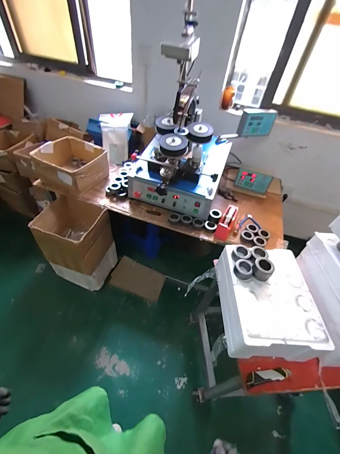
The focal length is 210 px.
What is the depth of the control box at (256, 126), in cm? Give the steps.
Edges: (238, 124), (273, 125)
Physical size ≈ 23.2 cm
Size in pixels = √((273 − 238)² + (125 − 124)²) = 35 px
Distance = focal length × physical size ÷ size in pixels = 210 × 23.2 ÷ 35 = 139.2 cm
